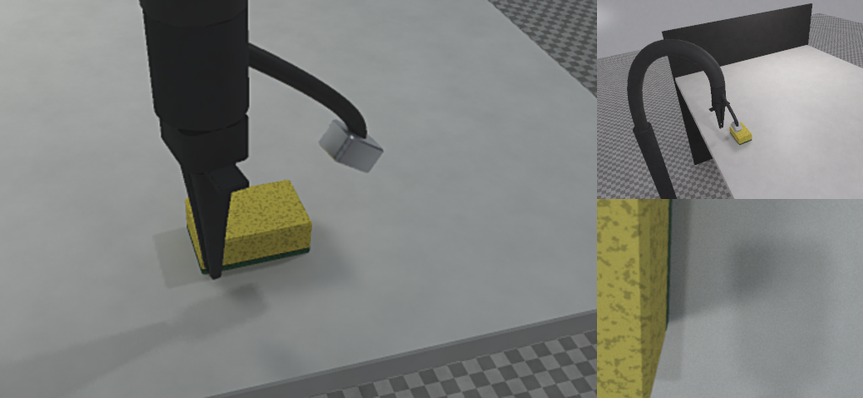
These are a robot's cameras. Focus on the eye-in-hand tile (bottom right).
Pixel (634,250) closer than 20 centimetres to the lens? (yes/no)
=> Yes.
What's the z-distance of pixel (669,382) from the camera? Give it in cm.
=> Depth: 18 centimetres.
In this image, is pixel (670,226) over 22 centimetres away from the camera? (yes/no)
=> No.
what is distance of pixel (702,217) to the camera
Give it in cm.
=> Pixel (702,217) sits about 13 centimetres away.
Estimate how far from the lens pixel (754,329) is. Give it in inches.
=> Estimated at 6 inches.
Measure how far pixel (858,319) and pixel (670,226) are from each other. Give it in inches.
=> They're about 3 inches apart.
